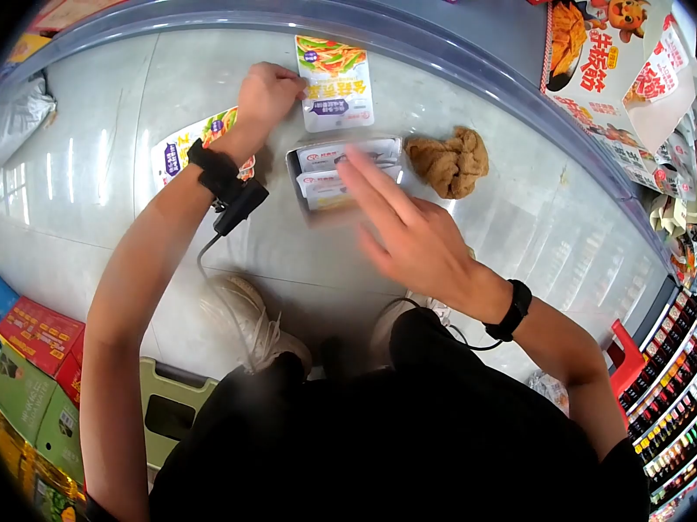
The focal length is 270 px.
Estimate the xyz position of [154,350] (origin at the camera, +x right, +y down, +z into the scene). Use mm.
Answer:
(-477, 216, 499)

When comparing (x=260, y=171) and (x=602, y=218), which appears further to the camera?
(x=602, y=218)

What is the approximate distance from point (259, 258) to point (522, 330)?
39.5 centimetres

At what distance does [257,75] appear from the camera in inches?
9.32

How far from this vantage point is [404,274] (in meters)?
0.243

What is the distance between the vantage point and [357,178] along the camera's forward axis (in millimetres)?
221

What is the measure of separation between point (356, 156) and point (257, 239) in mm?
253

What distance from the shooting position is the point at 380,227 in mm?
224

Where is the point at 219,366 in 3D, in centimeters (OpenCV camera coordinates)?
(-30.5, 24.6, 54.4)

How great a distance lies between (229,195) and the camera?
250 millimetres

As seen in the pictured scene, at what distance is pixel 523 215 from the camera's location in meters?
0.457

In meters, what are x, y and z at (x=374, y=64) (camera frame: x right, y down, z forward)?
(0.034, -0.281, 0.307)

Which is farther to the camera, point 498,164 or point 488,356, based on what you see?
point 488,356

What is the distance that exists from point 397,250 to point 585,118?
26.0 cm

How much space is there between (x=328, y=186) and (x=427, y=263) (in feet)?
0.398

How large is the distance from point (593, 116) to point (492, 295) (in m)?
0.224

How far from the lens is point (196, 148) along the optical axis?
8.11 inches

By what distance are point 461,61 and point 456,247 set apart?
187 millimetres

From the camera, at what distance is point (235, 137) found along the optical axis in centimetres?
21.9

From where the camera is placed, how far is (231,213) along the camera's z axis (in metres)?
0.260

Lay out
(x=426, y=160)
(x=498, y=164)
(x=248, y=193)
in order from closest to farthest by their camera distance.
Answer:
(x=248, y=193) < (x=426, y=160) < (x=498, y=164)

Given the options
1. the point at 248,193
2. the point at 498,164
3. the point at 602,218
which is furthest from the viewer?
the point at 602,218

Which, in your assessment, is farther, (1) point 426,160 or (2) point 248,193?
(1) point 426,160
